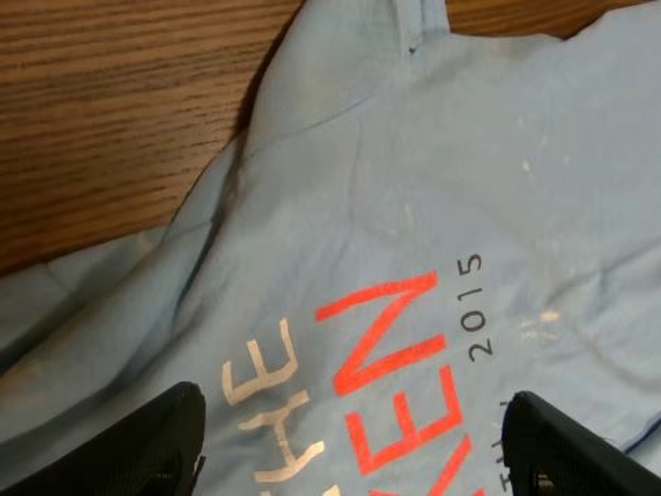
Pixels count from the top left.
I need to know which is nearer the camera, the spot at pixel (48,95) or the spot at pixel (383,64). Answer in a sentence. That's the spot at pixel (48,95).
I need to know which is nearer the camera, the spot at pixel (285,252) or the spot at pixel (80,245). Answer in a sentence. That's the spot at pixel (80,245).
I need to know which is nearer the camera, the spot at pixel (485,357) or the spot at pixel (65,123). Answer in a sentence. That's the spot at pixel (65,123).
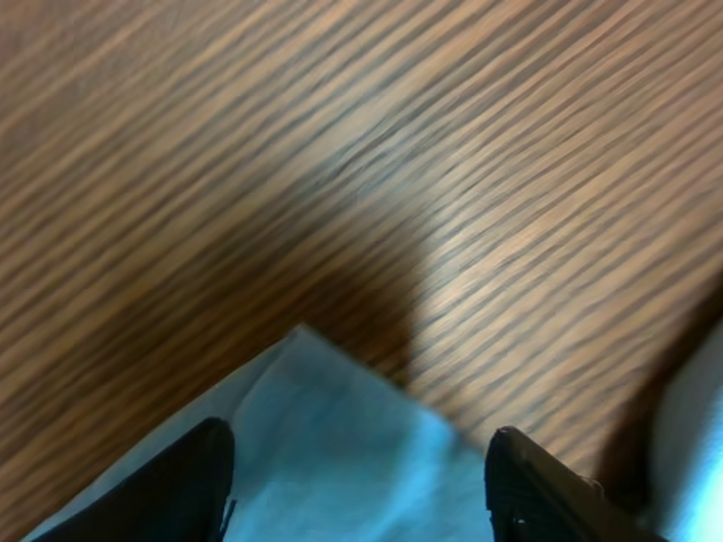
I need to know which is nearer the camera, the spot at pixel (517,488) or the spot at pixel (457,208). Answer in a sentence. That's the spot at pixel (517,488).
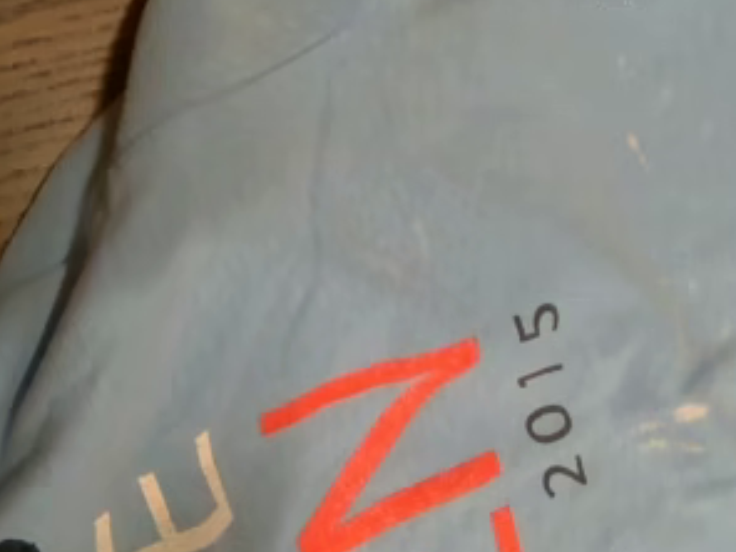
I need to know which is nearer the camera, the spot at pixel (195,506) or the spot at pixel (458,88). Answer in a sentence. That's the spot at pixel (195,506).
